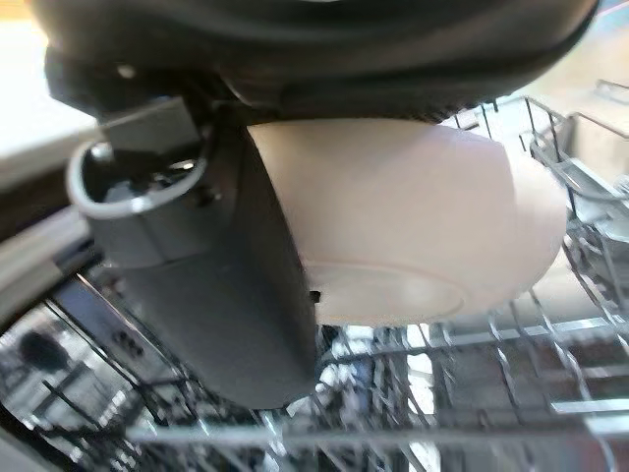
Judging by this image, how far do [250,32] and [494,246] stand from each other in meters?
0.09

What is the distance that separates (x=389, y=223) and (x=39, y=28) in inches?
3.01

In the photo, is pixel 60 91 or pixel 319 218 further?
pixel 319 218

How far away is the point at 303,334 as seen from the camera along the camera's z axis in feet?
0.25

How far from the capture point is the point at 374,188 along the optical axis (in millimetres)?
78

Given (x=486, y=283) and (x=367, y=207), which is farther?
(x=486, y=283)

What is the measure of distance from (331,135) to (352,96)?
14 millimetres

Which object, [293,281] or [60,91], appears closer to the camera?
[60,91]

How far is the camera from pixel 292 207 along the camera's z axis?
0.249 feet

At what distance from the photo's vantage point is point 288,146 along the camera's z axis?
0.237 ft

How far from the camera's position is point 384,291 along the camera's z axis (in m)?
0.11

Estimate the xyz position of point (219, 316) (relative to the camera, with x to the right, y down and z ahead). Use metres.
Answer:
(-0.020, 0.015, 0.062)

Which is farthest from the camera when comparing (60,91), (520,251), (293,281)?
(520,251)

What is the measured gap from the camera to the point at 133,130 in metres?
0.05

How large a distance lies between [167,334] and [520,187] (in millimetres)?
105

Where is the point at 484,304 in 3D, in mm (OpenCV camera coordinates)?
(65, 23, 115)

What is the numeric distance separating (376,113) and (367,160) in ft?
0.04

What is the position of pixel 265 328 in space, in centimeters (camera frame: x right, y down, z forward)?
(-1.1, 1.9, 6.8)

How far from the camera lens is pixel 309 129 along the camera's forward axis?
7.3cm

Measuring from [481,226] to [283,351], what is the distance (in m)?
0.07

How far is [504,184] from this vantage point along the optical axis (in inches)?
3.44

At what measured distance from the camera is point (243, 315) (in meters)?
0.06

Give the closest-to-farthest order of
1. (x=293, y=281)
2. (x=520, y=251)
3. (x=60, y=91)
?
1. (x=60, y=91)
2. (x=293, y=281)
3. (x=520, y=251)
